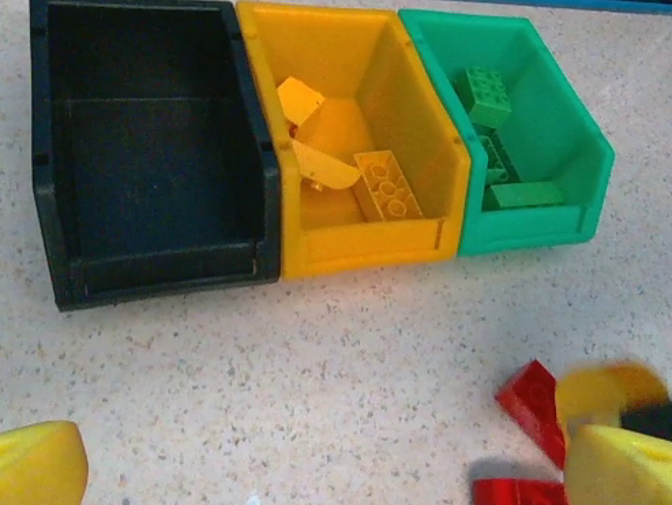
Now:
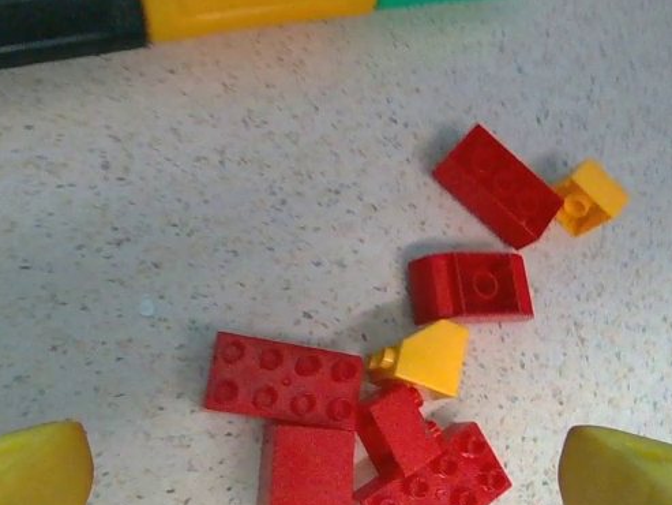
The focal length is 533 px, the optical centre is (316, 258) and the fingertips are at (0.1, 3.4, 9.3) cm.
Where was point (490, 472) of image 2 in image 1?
out of view
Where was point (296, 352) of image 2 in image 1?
out of view
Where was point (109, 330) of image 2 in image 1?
out of view
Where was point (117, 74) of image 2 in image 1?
[247, 294]
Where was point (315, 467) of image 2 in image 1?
out of view
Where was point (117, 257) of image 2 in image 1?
[234, 454]
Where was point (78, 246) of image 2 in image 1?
[204, 442]
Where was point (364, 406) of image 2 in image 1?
out of view
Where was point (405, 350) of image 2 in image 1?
out of view
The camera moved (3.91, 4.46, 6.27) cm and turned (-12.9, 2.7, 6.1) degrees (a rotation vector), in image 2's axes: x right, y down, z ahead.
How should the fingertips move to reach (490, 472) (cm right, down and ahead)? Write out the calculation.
Match in image 1: out of view, so can't triangulate
Estimated depth ≈ 22.9 cm
Right of the camera = (x - centre x) · depth / focal length = (490 - 316) · 22.9 / 533 = 7.5 cm
Down from the camera = (y - centre y) · depth / focal length = (472 - 258) · 22.9 / 533 = 9.2 cm
Offset = (right, down, depth) - fingertips = (7.5, 9.2, 22.9) - (0.1, 3.4, 9.3) = (7.4, 5.8, 13.6) cm
Between the fingers? no
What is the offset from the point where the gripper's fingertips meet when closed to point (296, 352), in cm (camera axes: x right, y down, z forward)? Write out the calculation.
Match in image 1: out of view, so can't triangulate
Estimated depth ≈ 22.4 cm
Right of the camera = (x - centre x) · depth / focal length = (296 - 316) · 22.4 / 533 = -0.8 cm
Down from the camera = (y - centre y) · depth / focal length = (352 - 258) · 22.4 / 533 = 4.0 cm
Offset = (right, down, depth) - fingertips = (-0.8, 4.0, 22.4) - (0.1, 3.4, 9.3) = (-0.9, 0.6, 13.1) cm
Between the fingers? no
